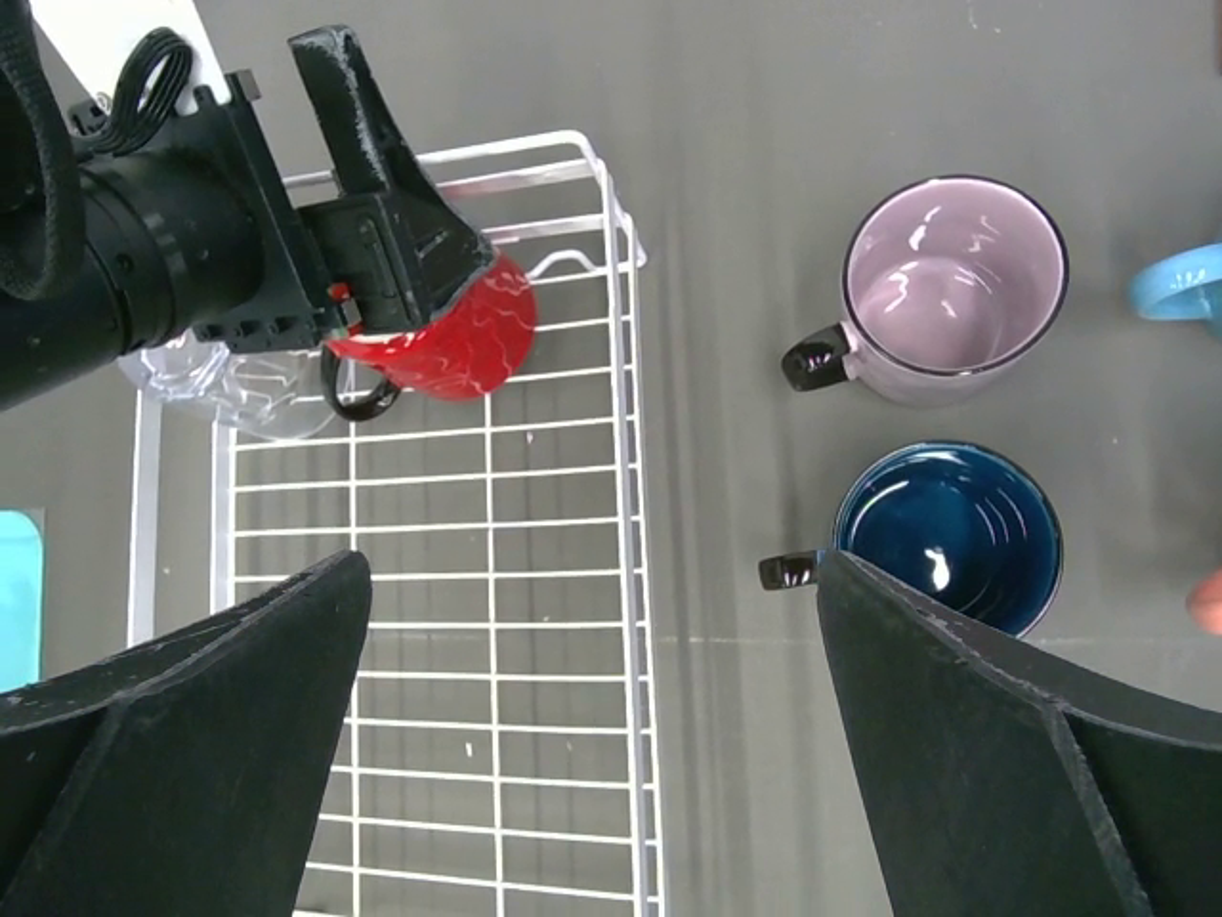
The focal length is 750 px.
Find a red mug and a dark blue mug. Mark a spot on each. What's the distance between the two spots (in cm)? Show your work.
Red mug: pixel (447, 342), depth ≈ 34.3 cm
Dark blue mug: pixel (949, 535), depth ≈ 37.6 cm
Difference in the image plane ≈ 26.3 cm
Depth difference = 37.6 - 34.3 = 3.3 cm
Total distance = sqrt(difference in the image plane^2 + depth difference^2) = sqrt(26.3^2 + 3.3^2) = 26.5 cm
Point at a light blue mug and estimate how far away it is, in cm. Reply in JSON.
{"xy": [1186, 285], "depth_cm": 29.4}
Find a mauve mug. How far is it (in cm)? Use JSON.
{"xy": [953, 285], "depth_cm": 39.6}
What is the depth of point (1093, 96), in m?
0.390
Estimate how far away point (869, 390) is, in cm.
40.2
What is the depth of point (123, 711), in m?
0.073
